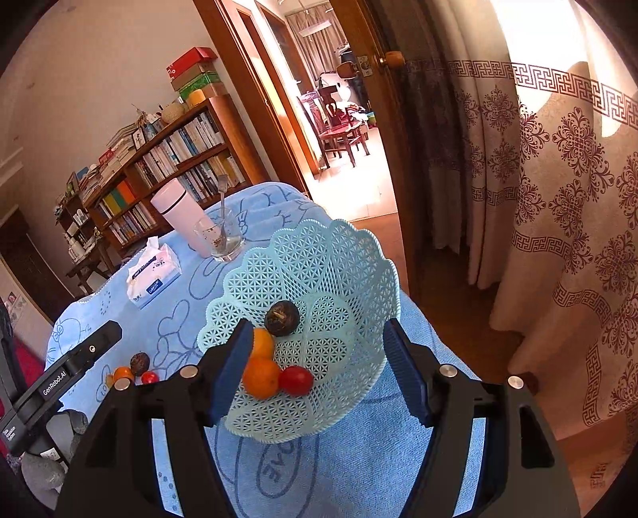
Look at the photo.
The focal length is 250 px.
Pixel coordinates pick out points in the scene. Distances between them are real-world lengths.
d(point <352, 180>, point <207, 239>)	212.3 cm
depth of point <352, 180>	229.0 cm
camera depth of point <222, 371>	7.8 cm
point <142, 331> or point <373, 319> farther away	point <142, 331>
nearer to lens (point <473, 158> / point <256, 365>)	point <256, 365>
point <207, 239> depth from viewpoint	37.6 cm
